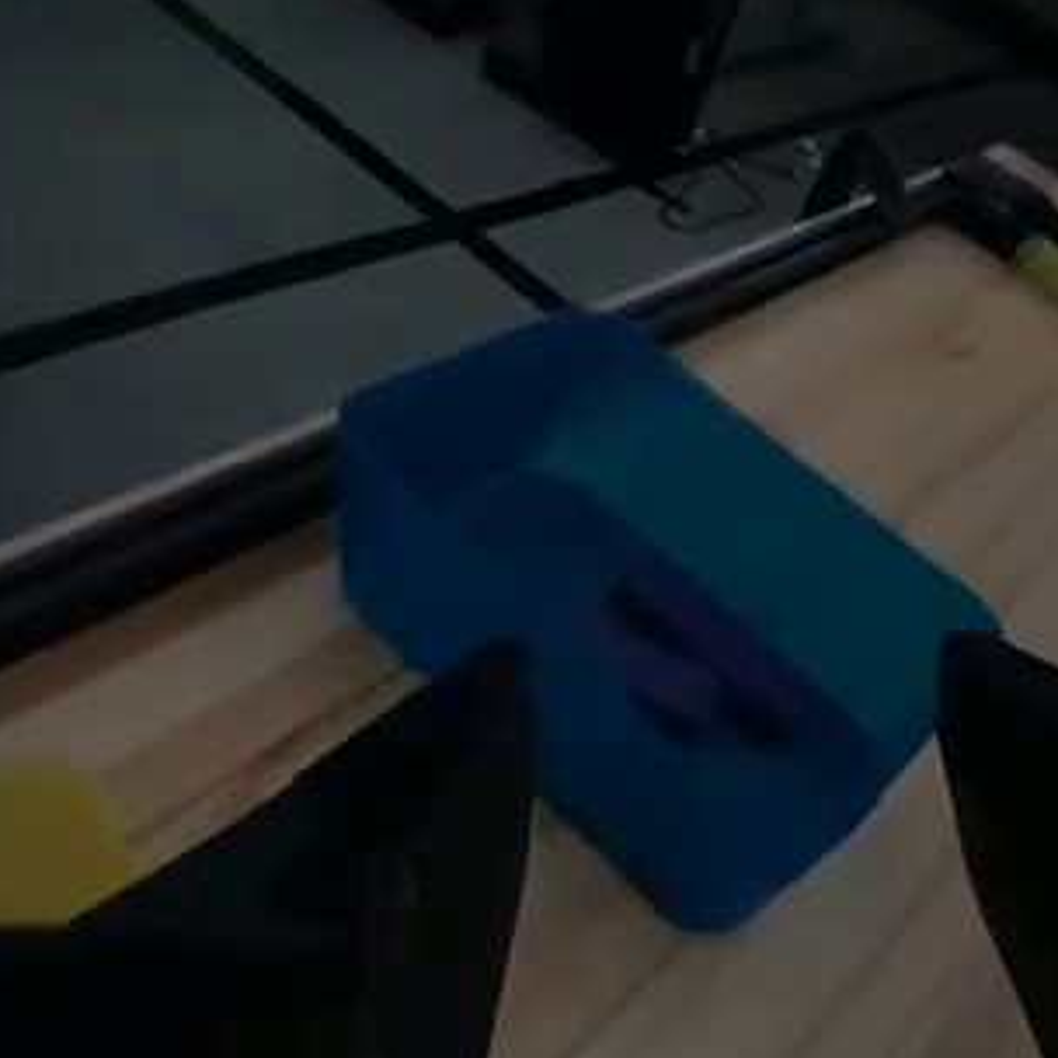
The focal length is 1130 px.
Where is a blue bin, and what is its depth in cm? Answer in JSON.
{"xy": [582, 516], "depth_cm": 41.7}
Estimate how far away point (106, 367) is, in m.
1.60
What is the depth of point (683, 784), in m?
0.28
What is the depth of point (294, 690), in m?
0.33
